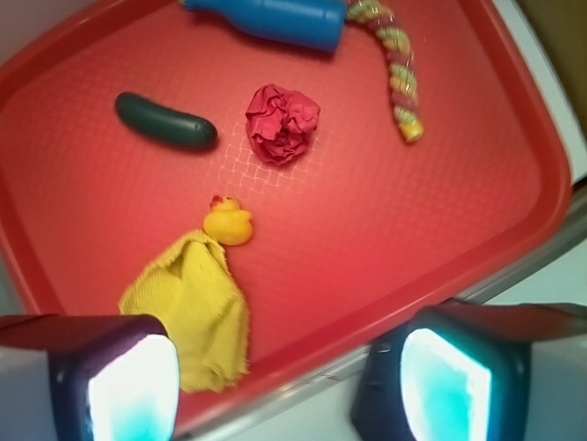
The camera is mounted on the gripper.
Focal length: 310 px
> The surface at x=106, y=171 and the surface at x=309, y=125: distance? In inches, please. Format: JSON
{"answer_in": 6.0}
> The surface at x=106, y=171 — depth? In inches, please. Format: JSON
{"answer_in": 8.6}
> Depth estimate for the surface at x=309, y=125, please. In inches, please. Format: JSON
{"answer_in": 7.5}
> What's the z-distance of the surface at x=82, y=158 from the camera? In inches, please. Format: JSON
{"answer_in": 8.5}
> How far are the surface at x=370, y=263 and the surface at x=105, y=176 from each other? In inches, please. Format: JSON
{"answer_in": 8.2}
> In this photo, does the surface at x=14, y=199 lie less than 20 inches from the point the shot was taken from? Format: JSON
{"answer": true}
